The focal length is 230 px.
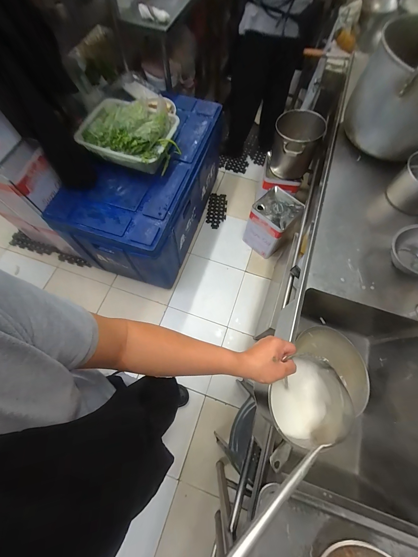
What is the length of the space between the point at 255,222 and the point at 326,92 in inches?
30.97

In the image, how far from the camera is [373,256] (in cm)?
75.8

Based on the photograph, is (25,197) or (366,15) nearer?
(25,197)

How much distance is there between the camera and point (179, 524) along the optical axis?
104.9 centimetres

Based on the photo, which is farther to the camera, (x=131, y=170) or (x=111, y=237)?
(x=131, y=170)

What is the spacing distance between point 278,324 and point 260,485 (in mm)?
456

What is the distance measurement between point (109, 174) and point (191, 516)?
171.1 cm

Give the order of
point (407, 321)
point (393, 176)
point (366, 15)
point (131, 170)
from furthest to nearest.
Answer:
point (366, 15) → point (131, 170) → point (393, 176) → point (407, 321)

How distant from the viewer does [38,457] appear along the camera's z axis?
0.22 metres

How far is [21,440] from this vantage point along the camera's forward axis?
20.6cm

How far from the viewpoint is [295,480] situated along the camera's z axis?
0.38 metres

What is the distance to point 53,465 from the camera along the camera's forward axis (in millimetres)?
235

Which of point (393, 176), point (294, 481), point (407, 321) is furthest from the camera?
point (393, 176)

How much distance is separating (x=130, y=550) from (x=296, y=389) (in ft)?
3.81

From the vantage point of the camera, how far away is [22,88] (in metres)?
0.93

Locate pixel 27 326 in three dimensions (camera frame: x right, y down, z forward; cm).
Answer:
(-18.1, 4.8, 23.2)

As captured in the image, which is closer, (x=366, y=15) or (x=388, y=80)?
(x=388, y=80)

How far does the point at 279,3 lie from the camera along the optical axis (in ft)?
3.53

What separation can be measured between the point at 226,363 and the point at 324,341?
50.0 centimetres

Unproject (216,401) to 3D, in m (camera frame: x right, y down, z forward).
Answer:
(0.040, 0.667, 1.271)

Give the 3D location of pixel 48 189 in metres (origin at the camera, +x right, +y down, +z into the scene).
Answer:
(-0.701, -0.386, 1.018)

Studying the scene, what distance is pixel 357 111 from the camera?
827 mm

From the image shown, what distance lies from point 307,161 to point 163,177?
2.562 ft
